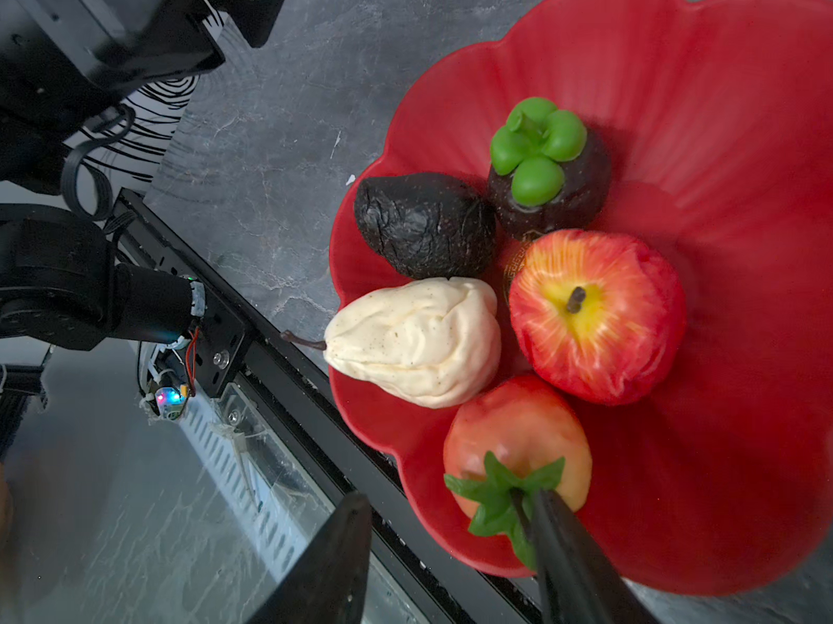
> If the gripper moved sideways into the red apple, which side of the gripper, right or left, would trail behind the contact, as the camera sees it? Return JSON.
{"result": "left"}
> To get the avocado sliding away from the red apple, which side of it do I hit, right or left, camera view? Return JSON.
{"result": "right"}
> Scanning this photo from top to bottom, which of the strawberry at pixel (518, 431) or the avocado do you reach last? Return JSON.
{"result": "the strawberry"}
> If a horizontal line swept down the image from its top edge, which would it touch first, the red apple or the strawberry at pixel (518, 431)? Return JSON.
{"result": "the red apple"}
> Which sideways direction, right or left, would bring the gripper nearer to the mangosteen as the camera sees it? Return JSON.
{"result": "right"}
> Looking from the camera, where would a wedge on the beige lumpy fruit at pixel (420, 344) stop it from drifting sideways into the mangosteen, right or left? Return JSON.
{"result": "right"}
